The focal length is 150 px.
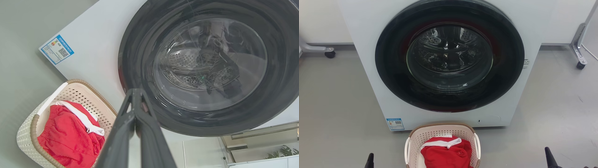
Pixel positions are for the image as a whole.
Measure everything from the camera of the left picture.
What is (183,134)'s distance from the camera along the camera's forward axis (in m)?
0.563

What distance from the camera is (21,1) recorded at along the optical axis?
49.6 cm

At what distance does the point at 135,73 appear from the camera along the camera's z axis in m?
0.445

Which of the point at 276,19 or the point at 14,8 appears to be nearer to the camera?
the point at 276,19

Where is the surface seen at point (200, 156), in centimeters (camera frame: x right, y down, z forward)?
(57.4, 82.2, 173.5)

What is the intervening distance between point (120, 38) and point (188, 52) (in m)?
0.198

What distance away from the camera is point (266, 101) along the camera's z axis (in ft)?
1.463

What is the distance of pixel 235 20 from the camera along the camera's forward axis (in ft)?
1.172

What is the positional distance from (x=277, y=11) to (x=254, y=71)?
16.4cm

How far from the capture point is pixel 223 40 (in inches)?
16.22

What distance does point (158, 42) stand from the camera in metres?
0.412

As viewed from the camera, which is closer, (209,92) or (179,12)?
(179,12)

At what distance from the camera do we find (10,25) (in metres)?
0.436

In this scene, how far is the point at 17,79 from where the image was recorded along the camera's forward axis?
1.338 feet

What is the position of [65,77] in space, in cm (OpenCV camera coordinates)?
(-30.7, -2.3, 52.6)

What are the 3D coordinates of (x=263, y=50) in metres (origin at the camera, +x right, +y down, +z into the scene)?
(0.271, -0.081, 0.382)

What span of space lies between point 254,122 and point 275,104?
0.263ft

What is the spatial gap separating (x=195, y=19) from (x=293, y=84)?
0.291 metres

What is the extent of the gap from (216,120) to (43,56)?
0.645 metres

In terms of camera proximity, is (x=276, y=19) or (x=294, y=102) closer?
(x=276, y=19)

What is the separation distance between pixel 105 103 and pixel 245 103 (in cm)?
43.4
